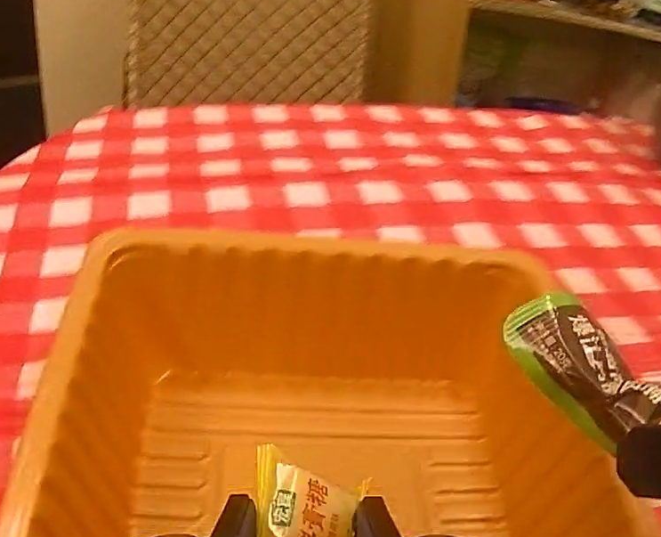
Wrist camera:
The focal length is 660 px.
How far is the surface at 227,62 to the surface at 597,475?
Around 41.7 inches, point to point.
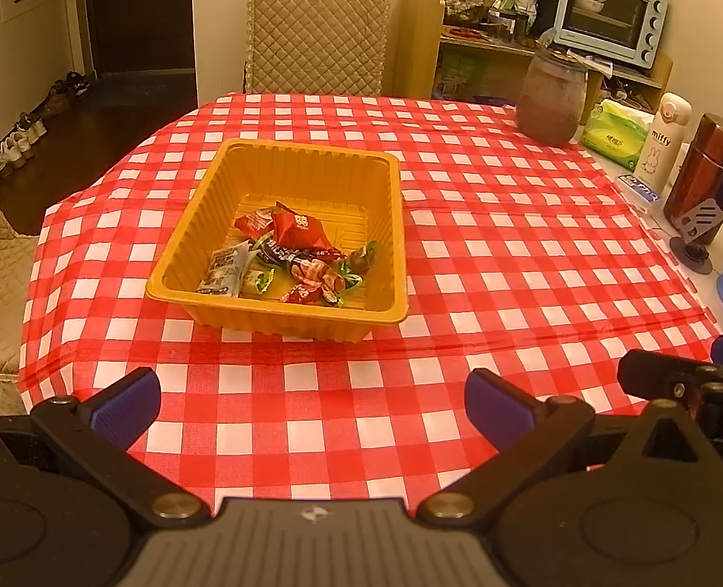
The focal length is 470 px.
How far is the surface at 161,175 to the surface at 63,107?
Around 98.7 inches, point to point.
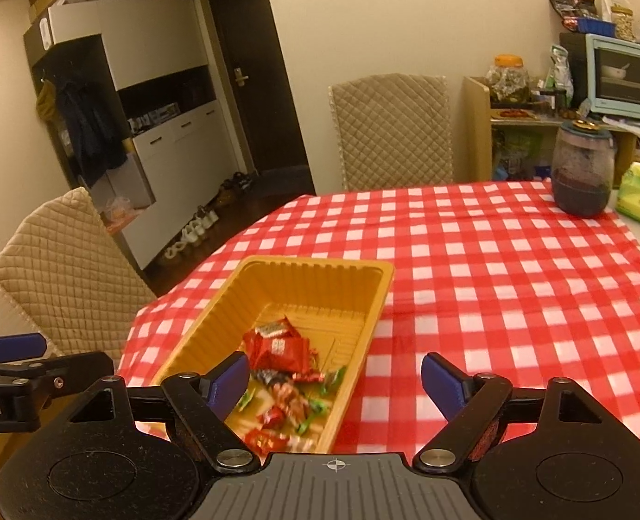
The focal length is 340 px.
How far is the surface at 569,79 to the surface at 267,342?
Around 53.9 inches, point to point.
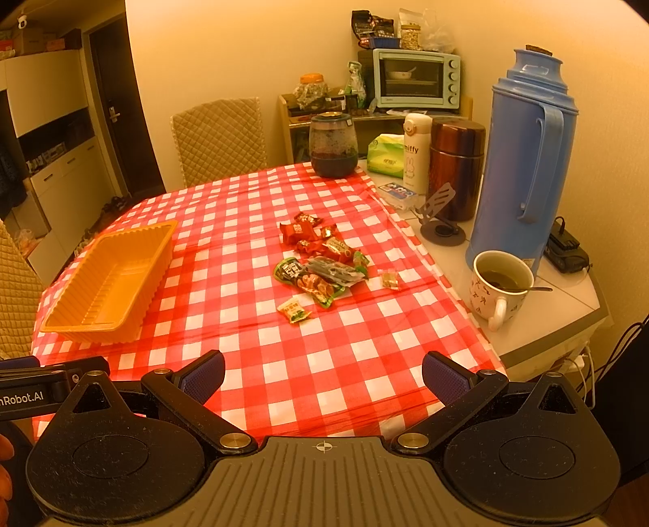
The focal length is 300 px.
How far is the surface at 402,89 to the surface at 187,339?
Around 54.7 inches, point to point.
